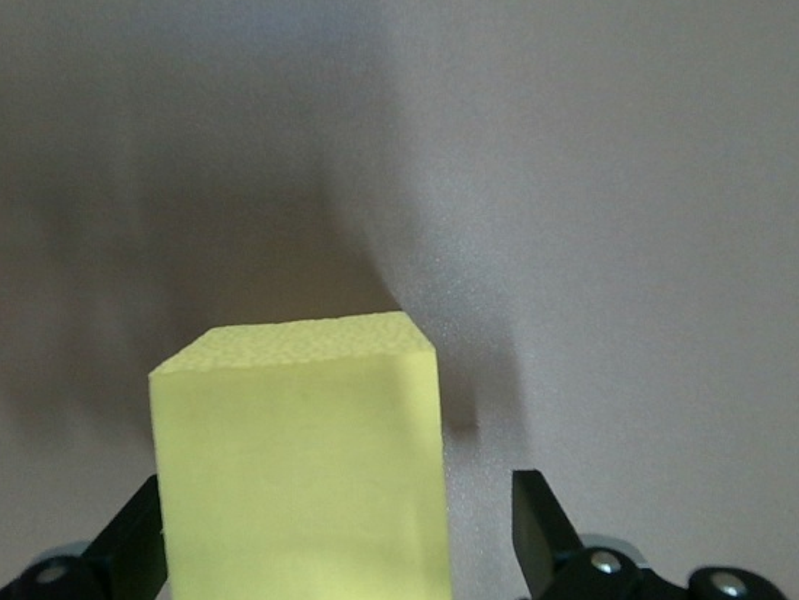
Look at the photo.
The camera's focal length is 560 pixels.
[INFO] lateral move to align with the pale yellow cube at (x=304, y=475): Left by 0.006 meters
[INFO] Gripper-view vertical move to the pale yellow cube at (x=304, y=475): Up
